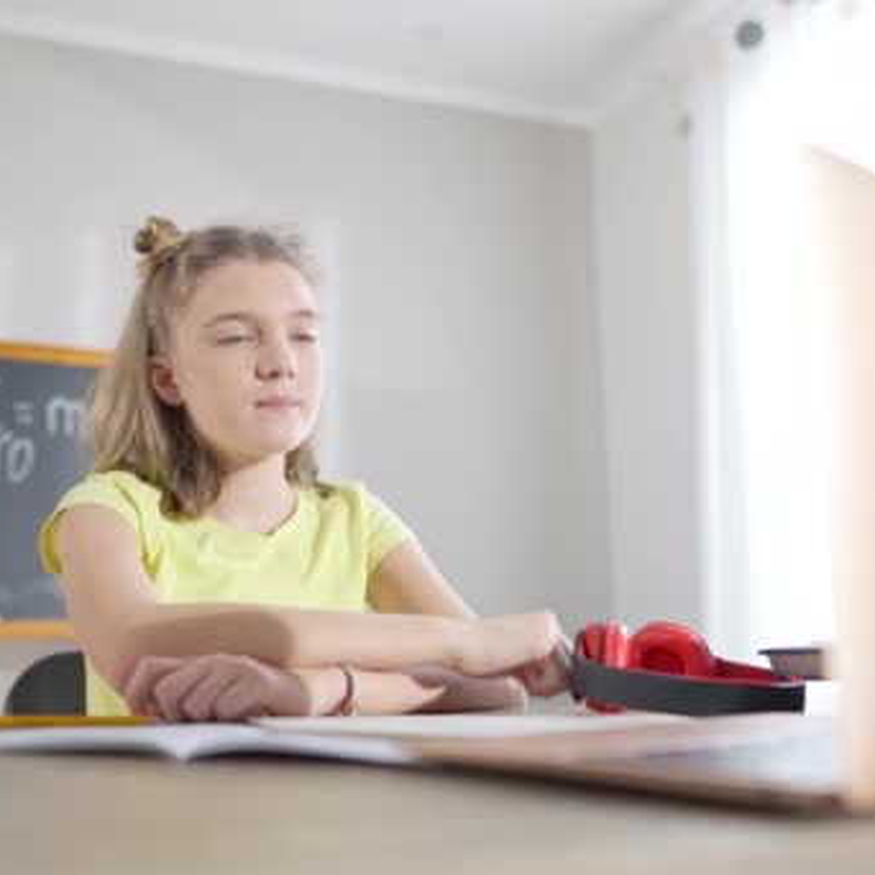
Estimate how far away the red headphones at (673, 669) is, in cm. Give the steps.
Endpoints: (568, 670), (805, 682)
Real size ≈ 12.9 cm
Size in pixels = √((805 − 568)² + (682 − 670)²) = 237 px
Focal length ≈ 1100 px
Distance from the camera = focal length × real size / size in pixels = 1100 × 12.9 / 237 = 59.9 cm
